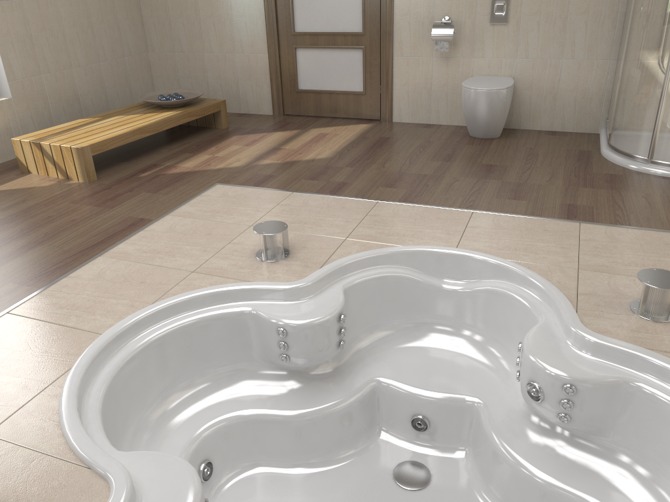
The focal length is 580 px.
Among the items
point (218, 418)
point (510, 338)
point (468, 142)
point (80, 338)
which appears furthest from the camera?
point (468, 142)

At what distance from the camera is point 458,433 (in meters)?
2.30

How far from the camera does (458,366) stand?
2.43 m

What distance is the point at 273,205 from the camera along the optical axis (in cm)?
309

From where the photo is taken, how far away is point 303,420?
2.22 metres

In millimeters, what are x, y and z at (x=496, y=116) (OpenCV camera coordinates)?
(1096, -910, 3926)

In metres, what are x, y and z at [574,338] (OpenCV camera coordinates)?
(0.80, 0.29, 1.93)

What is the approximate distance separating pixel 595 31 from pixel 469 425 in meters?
2.94

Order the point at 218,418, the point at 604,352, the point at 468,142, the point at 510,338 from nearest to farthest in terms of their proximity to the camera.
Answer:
the point at 604,352, the point at 218,418, the point at 510,338, the point at 468,142

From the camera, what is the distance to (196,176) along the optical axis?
3.57 metres

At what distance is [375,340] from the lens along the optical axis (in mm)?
2555

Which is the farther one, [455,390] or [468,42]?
[468,42]

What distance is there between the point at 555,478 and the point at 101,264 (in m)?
1.97

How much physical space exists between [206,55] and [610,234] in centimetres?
373

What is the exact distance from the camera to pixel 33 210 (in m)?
3.14

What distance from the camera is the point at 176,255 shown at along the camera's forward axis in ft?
8.47

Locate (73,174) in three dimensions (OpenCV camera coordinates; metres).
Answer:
(-1.61, -0.47, 3.57)

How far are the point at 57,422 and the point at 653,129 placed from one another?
327 cm

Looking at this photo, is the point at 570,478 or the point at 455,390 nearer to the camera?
the point at 570,478

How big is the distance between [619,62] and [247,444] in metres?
3.26

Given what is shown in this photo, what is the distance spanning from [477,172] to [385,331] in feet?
4.44

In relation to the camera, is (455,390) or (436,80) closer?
(455,390)

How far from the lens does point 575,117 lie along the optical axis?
4141mm
